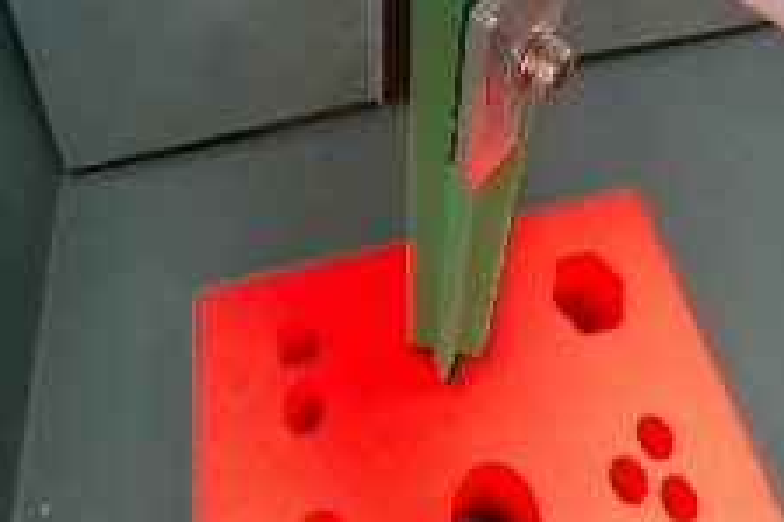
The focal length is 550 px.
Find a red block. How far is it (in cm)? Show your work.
Pixel: (596, 425)
Edges: (197, 429), (740, 429)
Size in pixels = 740 - 197 = 543 px
Real size: about 23.0 cm
Distance = focal length * real size / size in pixels = 550 * 23.0 / 543 = 23.3 cm
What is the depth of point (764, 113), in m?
0.387
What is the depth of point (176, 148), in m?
0.370
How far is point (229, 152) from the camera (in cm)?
36.9
